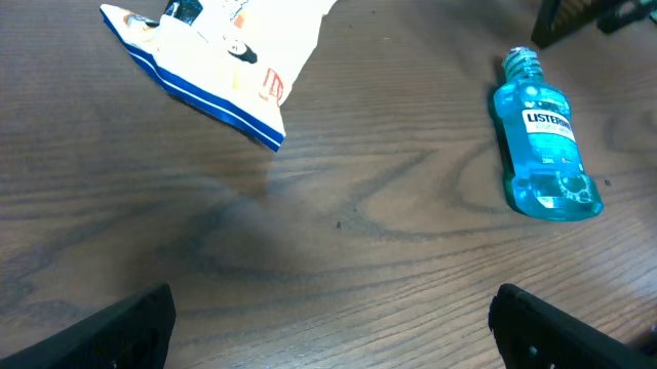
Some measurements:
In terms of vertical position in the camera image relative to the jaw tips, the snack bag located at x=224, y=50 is further up.
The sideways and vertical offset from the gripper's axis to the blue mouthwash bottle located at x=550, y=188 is 180 millimeters right and 49 millimeters down.
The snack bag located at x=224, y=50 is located 174 millimeters from the end effector's fingertips.
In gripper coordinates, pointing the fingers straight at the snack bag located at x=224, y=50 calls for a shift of 66 millimeters left and 57 millimeters up.
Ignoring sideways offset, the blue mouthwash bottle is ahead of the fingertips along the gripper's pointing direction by 172 millimeters.
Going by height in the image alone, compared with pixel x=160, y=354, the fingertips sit higher.
